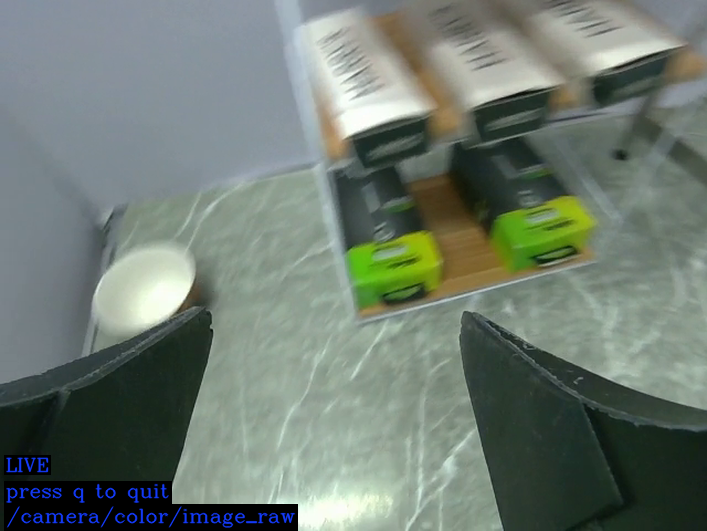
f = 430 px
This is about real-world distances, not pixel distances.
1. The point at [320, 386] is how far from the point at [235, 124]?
371 millimeters
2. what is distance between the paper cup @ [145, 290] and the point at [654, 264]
622 millimeters
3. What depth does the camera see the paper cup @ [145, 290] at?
538 millimeters
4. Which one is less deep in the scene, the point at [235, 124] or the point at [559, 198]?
The point at [559, 198]
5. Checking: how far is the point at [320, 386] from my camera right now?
471 millimeters
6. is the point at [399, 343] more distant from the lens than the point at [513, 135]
Yes
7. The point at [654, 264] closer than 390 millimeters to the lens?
No
